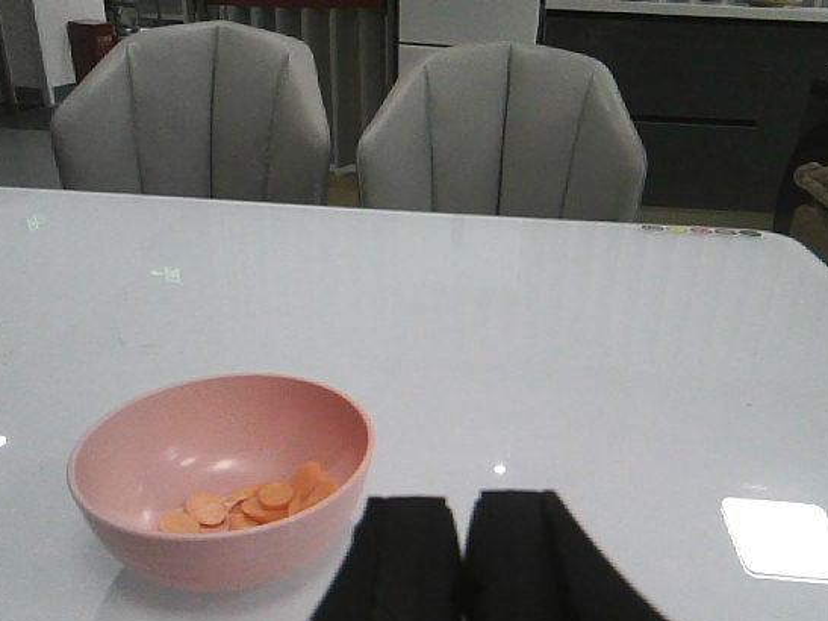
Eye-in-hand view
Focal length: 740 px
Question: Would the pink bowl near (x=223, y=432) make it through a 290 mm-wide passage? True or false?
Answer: true

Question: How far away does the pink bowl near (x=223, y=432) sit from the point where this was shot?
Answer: about 409 mm

